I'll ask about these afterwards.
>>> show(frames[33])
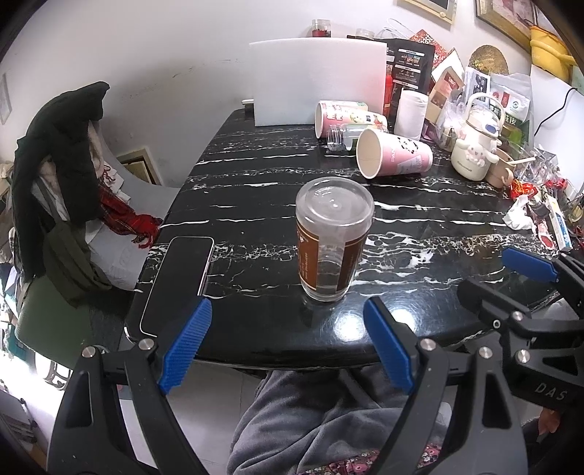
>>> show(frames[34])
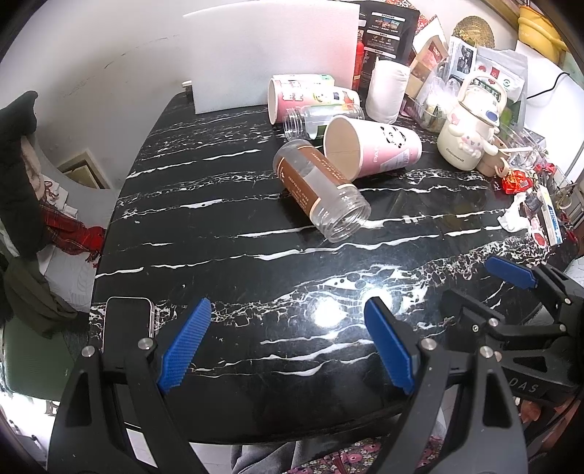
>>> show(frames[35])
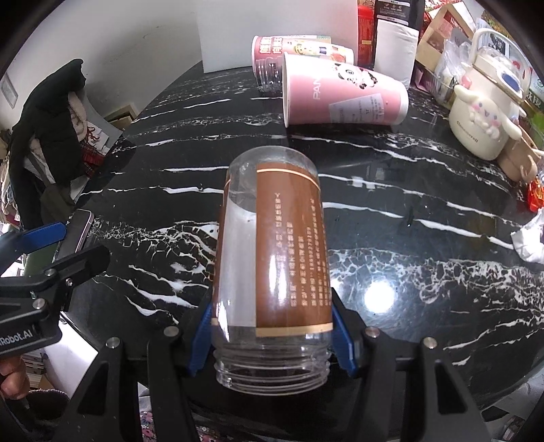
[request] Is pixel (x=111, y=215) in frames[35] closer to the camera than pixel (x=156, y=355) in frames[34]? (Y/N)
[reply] N.
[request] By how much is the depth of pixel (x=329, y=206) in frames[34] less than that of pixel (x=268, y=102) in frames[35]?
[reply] 4.7 cm.
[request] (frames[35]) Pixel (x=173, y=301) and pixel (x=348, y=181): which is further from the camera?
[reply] Pixel (x=348, y=181).
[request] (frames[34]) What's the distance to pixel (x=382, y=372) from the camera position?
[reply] 17.1 cm.
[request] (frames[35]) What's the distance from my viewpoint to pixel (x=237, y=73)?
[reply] 34.7 cm.
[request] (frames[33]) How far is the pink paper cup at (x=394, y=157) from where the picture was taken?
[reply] 33.0 cm.
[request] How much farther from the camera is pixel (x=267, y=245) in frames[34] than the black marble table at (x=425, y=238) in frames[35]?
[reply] 10.6 cm.
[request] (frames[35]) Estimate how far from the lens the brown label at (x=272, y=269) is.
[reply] 8.1 cm.
